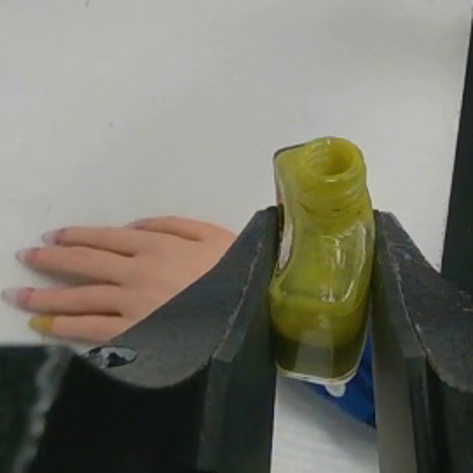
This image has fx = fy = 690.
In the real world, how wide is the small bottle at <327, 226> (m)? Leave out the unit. 0.016
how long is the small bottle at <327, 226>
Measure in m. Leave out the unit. 0.045
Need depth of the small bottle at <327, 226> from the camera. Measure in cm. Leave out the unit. 12.1
